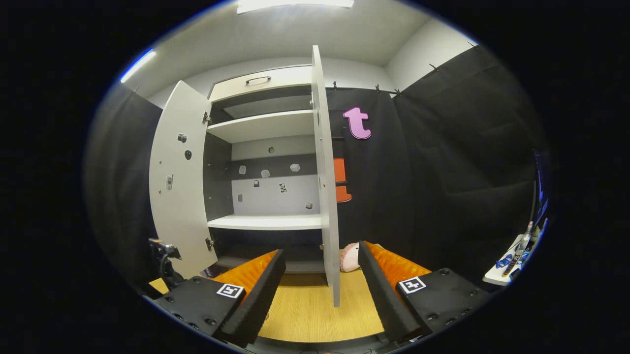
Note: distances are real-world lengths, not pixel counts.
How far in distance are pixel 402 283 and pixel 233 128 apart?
72.8 centimetres

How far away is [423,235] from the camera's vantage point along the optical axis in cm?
89.6

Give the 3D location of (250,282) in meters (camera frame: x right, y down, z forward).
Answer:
(-0.047, 0.082, 0.083)

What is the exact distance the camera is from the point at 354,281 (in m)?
0.67

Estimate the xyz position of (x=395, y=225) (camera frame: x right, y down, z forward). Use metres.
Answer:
(0.560, 0.358, 0.983)

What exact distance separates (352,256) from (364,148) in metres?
0.75

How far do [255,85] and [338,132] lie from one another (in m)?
0.60

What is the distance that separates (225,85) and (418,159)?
1.25 meters

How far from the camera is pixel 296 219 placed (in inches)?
25.06

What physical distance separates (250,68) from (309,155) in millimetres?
1727

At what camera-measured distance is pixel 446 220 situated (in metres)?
0.73

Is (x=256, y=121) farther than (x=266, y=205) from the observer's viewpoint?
No

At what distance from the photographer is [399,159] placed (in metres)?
0.97

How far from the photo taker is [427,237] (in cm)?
85.5

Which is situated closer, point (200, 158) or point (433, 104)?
point (200, 158)

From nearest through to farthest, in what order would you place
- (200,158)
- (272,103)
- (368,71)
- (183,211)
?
(183,211) → (200,158) → (272,103) → (368,71)

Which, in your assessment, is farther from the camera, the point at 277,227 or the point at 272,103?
the point at 272,103

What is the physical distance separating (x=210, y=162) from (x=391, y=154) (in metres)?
1.06

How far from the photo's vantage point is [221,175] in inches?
26.98

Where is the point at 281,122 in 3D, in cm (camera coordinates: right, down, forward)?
(-14.5, -27.2, 59.6)

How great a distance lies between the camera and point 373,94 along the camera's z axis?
1000mm

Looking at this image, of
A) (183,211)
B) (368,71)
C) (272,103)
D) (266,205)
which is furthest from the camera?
(368,71)

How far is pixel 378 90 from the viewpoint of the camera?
1.00 metres
